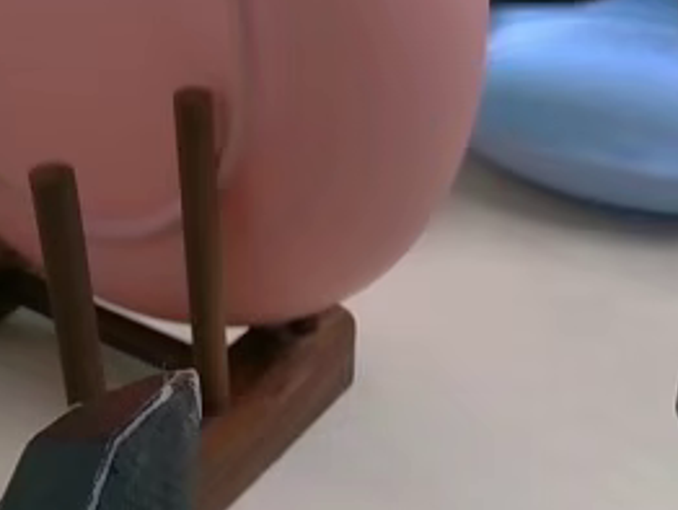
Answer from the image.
proximity winner point (658, 309) vs point (221, 273): Point (221, 273).
proximity winner point (366, 146) vs point (229, 477): Point (366, 146).
proximity winner point (252, 495) vs point (547, 203): Point (252, 495).
depth at point (438, 63): 19.4 cm.
spatial distance point (547, 203) to point (221, 273): 17.5 cm.
